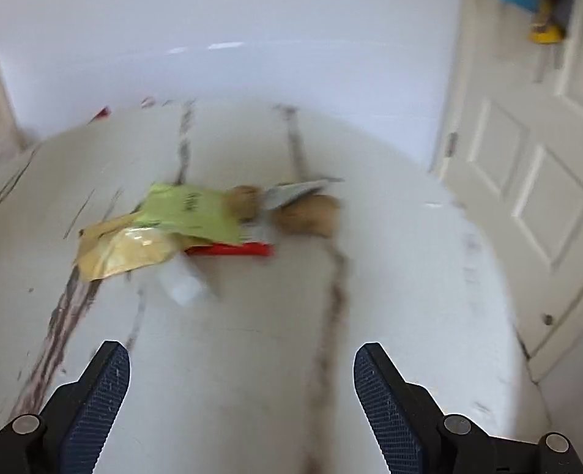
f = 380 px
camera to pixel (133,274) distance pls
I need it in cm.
24.3 cm
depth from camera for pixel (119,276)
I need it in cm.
24.0 cm
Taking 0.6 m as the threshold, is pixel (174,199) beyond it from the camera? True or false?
false
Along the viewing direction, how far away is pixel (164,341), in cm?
20.5 cm
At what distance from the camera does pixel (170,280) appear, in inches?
9.1 in
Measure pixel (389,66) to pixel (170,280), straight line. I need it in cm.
127.9 cm
